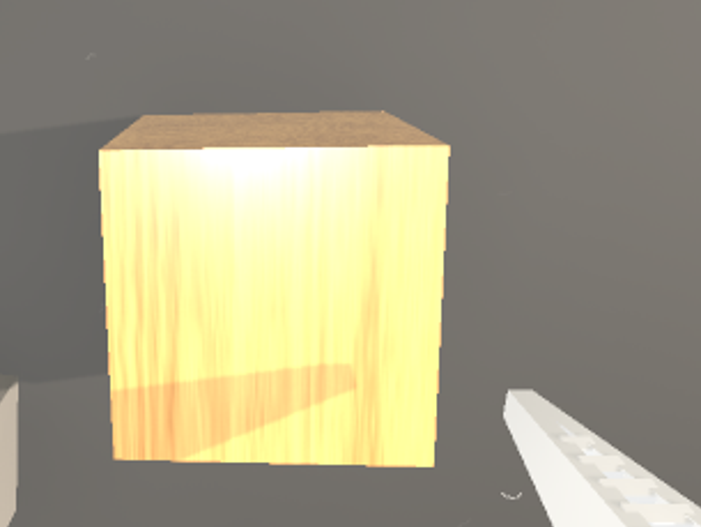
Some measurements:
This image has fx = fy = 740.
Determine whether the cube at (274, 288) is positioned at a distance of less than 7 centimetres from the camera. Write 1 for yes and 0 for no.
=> 0
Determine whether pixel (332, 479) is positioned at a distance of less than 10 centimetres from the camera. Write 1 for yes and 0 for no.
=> 0
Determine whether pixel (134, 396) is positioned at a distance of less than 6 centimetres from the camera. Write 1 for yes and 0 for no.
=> 0
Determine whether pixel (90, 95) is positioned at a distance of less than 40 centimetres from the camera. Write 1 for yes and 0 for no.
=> 1
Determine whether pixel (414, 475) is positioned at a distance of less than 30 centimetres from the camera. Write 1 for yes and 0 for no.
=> 1
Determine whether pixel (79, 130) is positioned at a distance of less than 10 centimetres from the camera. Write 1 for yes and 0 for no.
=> 0
